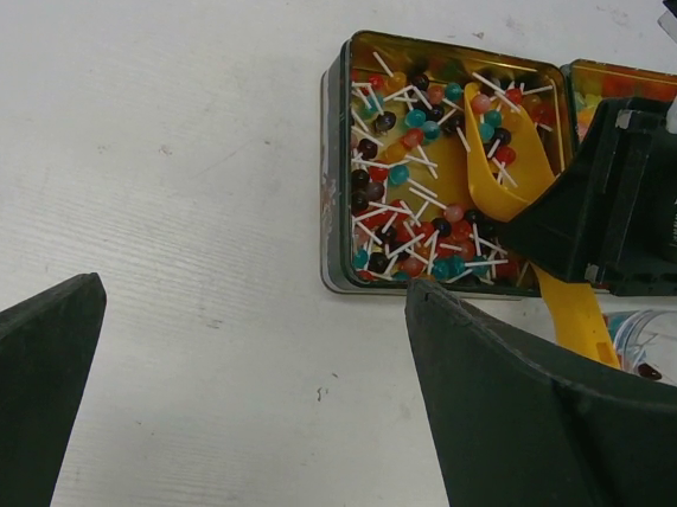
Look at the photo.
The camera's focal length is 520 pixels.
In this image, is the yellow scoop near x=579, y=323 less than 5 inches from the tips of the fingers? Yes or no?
No.
